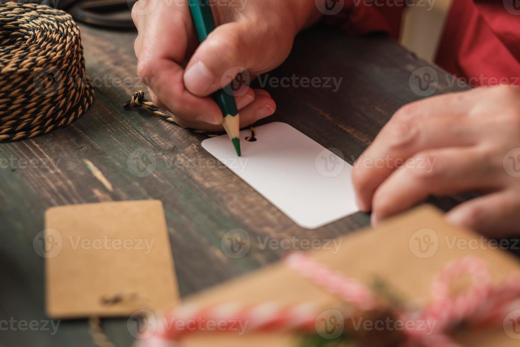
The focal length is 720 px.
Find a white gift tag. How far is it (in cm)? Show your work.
Position in the image: (291, 173)
Edges: (213, 137), (357, 207)
Span in pixels = √((357 - 213)² + (207 - 137)²) = 160 px
Actual span ≈ 7.5 cm
Depth = focal length × actual span / span in pixels = 720 × 7.5 / 160 = 33.8 cm
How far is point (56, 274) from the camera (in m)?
0.278
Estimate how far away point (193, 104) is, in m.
0.353
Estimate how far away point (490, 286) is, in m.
0.249
